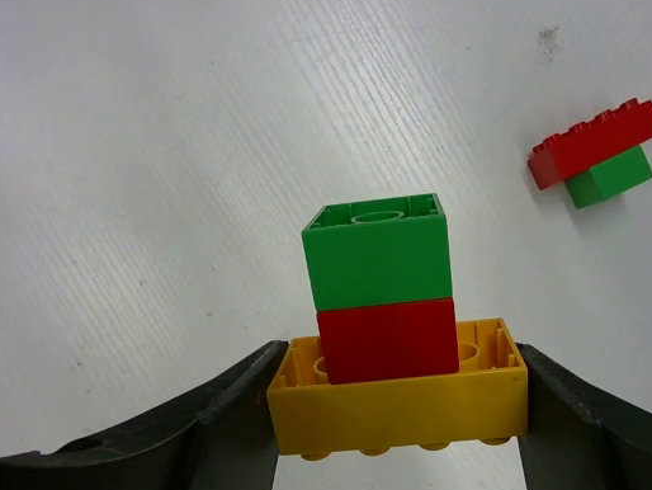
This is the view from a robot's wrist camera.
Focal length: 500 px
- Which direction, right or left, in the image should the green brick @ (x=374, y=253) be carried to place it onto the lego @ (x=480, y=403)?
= right
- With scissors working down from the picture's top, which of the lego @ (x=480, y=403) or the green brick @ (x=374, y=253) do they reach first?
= the green brick
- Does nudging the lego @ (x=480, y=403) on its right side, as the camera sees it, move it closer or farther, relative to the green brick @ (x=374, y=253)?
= closer
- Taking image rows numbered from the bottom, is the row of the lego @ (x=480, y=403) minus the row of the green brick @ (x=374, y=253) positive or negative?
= negative
